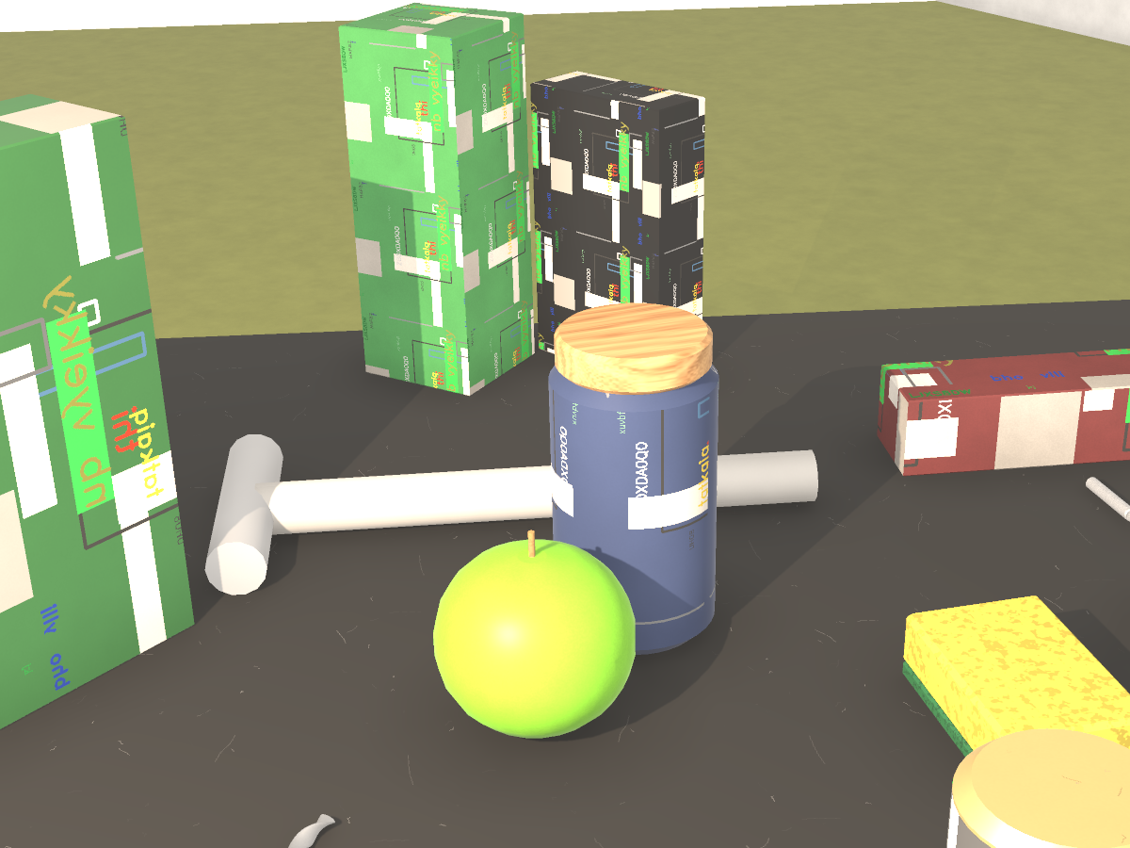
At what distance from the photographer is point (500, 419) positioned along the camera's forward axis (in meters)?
0.90

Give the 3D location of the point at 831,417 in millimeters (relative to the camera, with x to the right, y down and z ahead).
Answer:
(142, -3, 890)

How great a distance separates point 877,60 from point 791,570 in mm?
3851

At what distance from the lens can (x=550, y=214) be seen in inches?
37.02

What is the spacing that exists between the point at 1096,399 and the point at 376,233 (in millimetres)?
388

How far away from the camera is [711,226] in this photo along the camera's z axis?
10.459ft

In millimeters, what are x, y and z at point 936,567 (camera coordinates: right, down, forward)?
(166, 64, 745)

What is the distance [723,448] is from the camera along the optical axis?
85.9 cm

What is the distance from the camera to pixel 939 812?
1.938 ft

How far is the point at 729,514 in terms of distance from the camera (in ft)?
2.60

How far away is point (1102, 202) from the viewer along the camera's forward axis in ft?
10.72

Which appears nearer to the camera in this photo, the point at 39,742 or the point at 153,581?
the point at 39,742

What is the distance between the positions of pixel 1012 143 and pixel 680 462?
321.0 cm

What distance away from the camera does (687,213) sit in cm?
89.8

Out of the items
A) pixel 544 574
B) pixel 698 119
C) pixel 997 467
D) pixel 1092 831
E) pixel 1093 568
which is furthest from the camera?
pixel 698 119

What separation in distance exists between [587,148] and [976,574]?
32.0 centimetres

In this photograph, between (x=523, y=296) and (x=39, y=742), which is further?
(x=523, y=296)
